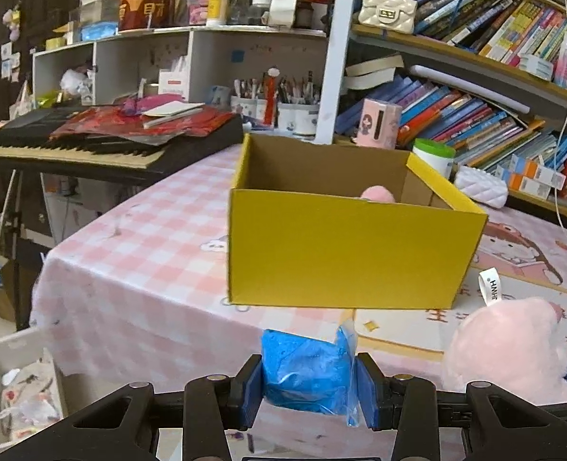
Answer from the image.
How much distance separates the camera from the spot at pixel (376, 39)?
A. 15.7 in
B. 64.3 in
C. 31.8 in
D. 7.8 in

C.

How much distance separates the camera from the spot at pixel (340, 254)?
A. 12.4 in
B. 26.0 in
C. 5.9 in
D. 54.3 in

A.

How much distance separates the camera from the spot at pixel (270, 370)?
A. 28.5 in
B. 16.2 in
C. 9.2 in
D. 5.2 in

D.

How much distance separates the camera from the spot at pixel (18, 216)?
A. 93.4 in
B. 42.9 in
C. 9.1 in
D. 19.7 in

B.

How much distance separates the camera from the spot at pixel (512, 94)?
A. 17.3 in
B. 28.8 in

B.

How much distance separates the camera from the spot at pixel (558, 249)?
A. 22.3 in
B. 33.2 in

A.

